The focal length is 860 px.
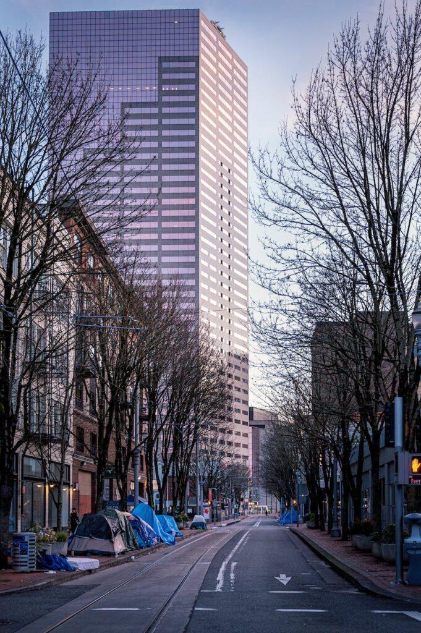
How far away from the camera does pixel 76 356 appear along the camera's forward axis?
1345 inches

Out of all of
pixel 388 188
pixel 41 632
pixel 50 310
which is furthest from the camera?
pixel 50 310

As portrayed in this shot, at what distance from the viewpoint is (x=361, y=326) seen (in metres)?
31.6

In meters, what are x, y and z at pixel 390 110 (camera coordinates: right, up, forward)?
(5.06, 5.78, 24.03)

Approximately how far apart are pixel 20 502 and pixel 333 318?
69.4ft

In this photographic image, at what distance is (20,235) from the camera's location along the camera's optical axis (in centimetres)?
2375

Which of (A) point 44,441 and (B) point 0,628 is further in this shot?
(A) point 44,441

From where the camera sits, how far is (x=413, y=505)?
73.4 ft

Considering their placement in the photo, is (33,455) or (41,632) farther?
(33,455)

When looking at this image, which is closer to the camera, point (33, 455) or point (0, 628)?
point (0, 628)

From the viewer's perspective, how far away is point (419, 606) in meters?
16.3

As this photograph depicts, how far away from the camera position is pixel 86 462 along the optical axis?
192ft

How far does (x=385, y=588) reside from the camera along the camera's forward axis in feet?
62.7

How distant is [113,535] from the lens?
33.6 metres

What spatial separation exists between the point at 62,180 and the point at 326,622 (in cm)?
1455

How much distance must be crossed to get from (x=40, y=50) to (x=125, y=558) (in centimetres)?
1885

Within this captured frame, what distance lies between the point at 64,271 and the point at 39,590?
2696 centimetres

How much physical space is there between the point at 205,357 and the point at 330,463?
1053 cm

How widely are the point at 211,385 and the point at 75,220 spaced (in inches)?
1437

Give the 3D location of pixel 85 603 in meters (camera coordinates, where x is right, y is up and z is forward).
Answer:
(-2.57, -5.91, 17.61)

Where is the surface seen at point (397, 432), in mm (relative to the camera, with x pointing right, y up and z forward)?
(4511, -2791, 20594)

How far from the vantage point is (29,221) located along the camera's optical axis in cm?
3194

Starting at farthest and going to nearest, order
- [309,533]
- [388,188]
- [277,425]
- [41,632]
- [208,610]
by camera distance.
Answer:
1. [277,425]
2. [309,533]
3. [388,188]
4. [208,610]
5. [41,632]
